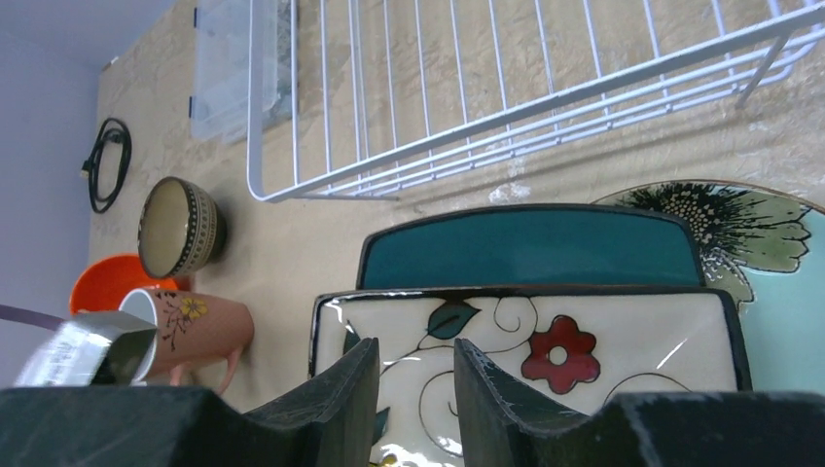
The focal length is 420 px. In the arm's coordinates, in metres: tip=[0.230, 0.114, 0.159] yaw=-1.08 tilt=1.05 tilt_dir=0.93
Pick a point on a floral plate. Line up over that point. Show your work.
Floral plate: at (593, 342)
Where the gripper would land: (500, 333)
Error right in the picture ≈ 0.040 m
Error up in the picture ≈ -0.004 m
Picture right, in the arm's axes = (cos(yaw), sin(yaw)) = (cos(-1.08), sin(-1.08)) = (0.471, -0.882)
Picture up, in the arm's axes = (-sin(yaw), cos(yaw)) = (0.882, 0.471)
Move = error right × picture right + error up × picture up = 0.040 × (0.471, -0.882) + (-0.004) × (0.882, 0.471) = (0.015, -0.037) m
New position = tip + move = (0.230, 0.114) + (0.015, -0.037) = (0.245, 0.077) m
Distance to move = √(0.015² + (-0.037)²) = 0.040 m
Lined up before moving (within 0.02 m)? 0.040 ≥ 0.02, so no
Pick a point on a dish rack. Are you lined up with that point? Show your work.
Dish rack: at (717, 68)
Where the gripper would land: (500, 333)
Error right in the picture ≈ 0.101 m
Error up in the picture ≈ 0.136 m
Picture right, in the arm's axes = (cos(yaw), sin(yaw)) = (cos(-1.08), sin(-1.08)) = (0.471, -0.882)
Picture up, in the arm's axes = (-sin(yaw), cos(yaw)) = (0.882, 0.471)
Move = error right × picture right + error up × picture up = 0.101 × (0.471, -0.882) + 0.136 × (0.882, 0.471) = (0.168, -0.025) m
New position = tip + move = (0.230, 0.114) + (0.168, -0.025) = (0.398, 0.089) m
Distance to move = √(0.168² + (-0.025)²) = 0.170 m
Lined up (within 0.02 m)? 0.170 ≥ 0.02, so no
